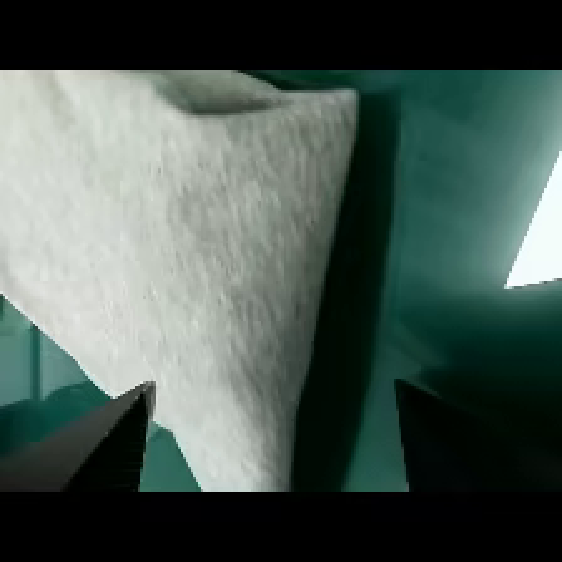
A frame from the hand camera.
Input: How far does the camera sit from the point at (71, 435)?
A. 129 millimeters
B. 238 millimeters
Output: A
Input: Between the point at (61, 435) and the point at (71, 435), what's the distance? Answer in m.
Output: 0.002 meters
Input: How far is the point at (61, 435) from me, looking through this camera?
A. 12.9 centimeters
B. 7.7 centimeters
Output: A
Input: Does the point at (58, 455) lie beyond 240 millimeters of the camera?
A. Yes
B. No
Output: B
